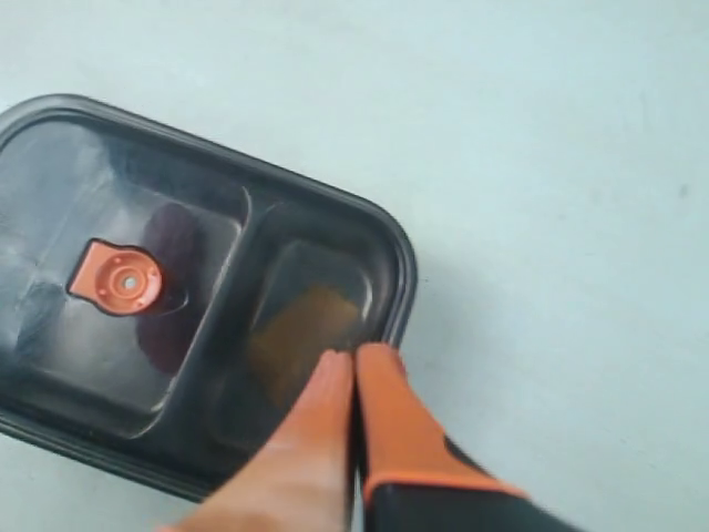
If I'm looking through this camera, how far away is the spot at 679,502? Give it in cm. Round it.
Estimated at 31cm.

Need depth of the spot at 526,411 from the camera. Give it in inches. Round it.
Roughly 13in from the viewpoint.

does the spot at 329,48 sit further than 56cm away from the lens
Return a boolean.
false

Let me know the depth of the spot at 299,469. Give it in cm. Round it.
The depth is 7cm.

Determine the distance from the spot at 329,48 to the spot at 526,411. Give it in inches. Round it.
approx 10in

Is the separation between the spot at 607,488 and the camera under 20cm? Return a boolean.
false

